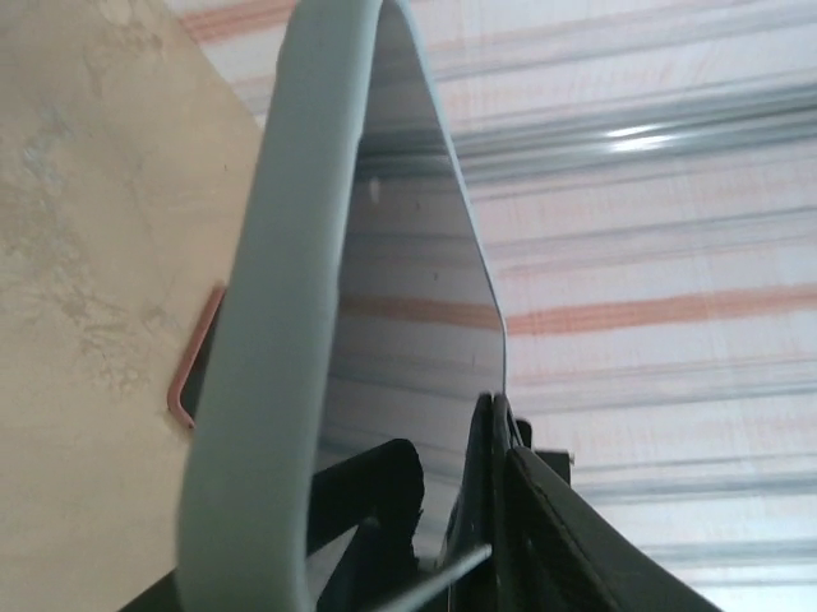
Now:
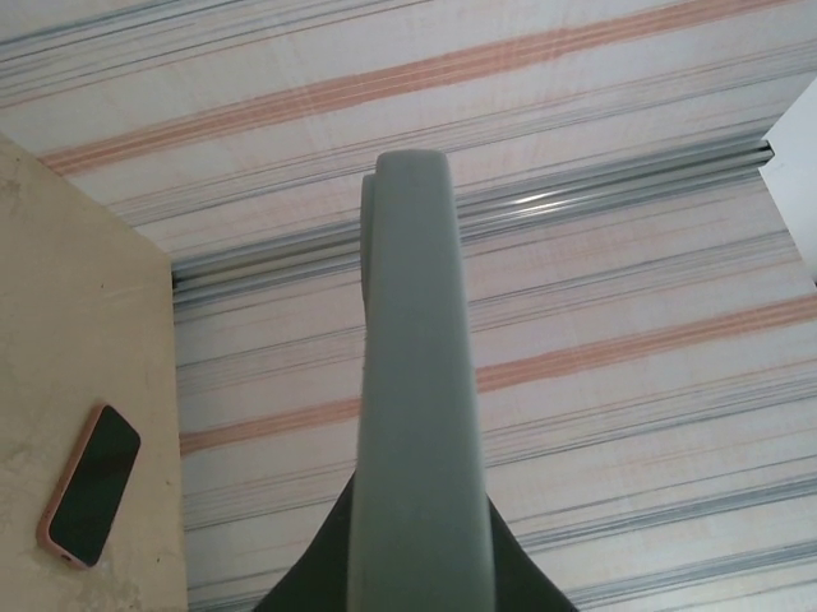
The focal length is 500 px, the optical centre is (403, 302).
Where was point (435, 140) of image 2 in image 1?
[595, 39]
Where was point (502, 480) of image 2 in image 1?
[611, 423]
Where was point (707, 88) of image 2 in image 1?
out of view
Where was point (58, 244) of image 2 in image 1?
[191, 113]
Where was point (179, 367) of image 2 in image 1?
hidden
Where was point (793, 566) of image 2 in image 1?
out of view
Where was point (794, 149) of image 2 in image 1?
out of view
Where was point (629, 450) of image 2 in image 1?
[759, 410]
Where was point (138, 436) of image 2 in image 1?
hidden
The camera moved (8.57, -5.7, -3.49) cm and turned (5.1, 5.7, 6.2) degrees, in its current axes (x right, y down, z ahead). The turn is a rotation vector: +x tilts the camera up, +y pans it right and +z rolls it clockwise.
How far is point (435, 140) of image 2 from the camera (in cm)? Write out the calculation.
Same point in image 1: (595, 39)
Lens distortion: small
Corrected for the turn = (595, 39) rotated by (-5.1, -5.7, -6.2) degrees = (508, 85)
Disparity in x = 508 − 435 = 73 px
Pixels from centre = 508 − 403 = 105 px
Depth = (focal length × move right − pixels from centre × move ahead) / disparity = (500 × 8.57 − 105 × (-3.49)) / 73 = (4285 − (-366.45)) / 73 = 4651.45 / 73 = 63.7 cm
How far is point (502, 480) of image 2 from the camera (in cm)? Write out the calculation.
Same point in image 1: (611, 423)
Lens distortion: small
Corrected for the turn = (611, 423) rotated by (-5.1, -5.7, -6.2) degrees = (573, 445)
Disparity in x = 573 − 502 = 71 px
Pixels from centre = 573 − 403 = 170 px
Depth = (focal length × move right − pixels from centre × move ahead) / disparity = (500 × 8.57 − 170 × (-3.49)) / 71 = (4285 − (-593.3)) / 71 = 4878.3 / 71 = 68.7 cm
